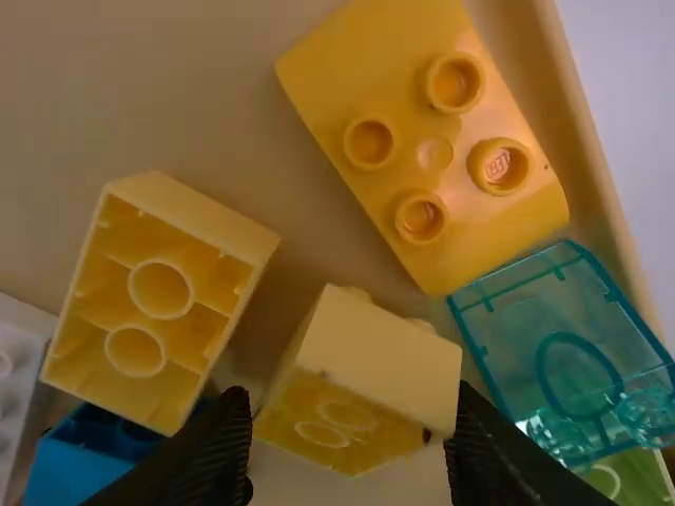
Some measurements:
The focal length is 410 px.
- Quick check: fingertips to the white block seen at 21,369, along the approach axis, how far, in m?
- 0.012 m
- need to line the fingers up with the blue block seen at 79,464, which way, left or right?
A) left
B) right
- A)
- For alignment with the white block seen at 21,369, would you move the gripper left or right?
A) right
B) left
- B)
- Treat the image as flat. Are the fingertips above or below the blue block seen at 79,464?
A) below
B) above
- B)
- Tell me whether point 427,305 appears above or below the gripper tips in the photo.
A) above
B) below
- A)
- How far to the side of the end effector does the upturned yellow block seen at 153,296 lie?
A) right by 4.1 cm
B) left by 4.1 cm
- B)
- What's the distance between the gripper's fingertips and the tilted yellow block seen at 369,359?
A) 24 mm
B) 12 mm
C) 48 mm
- A)
